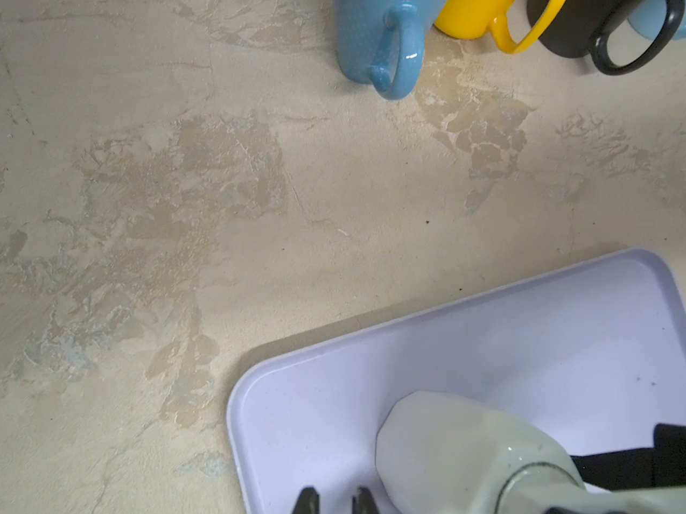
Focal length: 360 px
In the wrist camera image, does the matt black mug at x=592, y=14 need to be moved right or left to be at the yellow cup at x=473, y=14?
(A) left
(B) right
Answer: A
In which horizontal direction must the lavender tray at x=573, y=349 be translated to be centred in the frame?
(A) right
(B) left
Answer: B
On the screen, which way vertically is the matt black mug at x=592, y=14 from the lavender tray at x=573, y=349? Up or down?
(A) up
(B) down
Answer: A
Which direction on screen, down or up, brings the lavender tray at x=573, y=349 to the yellow cup at x=473, y=14?
(A) down
(B) up
Answer: B
